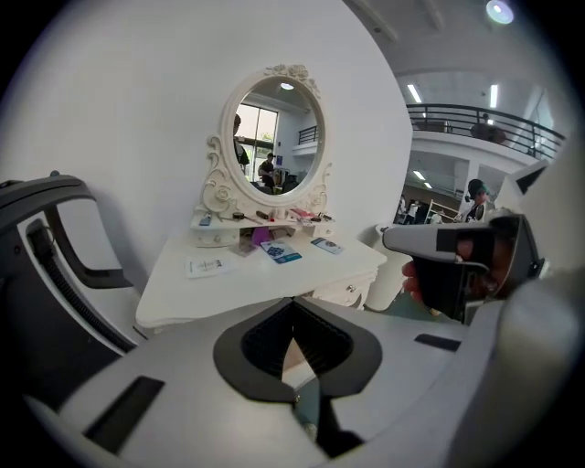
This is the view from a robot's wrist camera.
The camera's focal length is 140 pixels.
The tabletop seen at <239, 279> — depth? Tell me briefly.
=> 362 mm.
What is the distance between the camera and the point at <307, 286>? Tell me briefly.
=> It's 391 mm away.
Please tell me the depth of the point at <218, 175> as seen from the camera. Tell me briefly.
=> I'd say 484 mm.
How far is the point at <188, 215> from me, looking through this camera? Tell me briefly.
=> 493 mm or so.
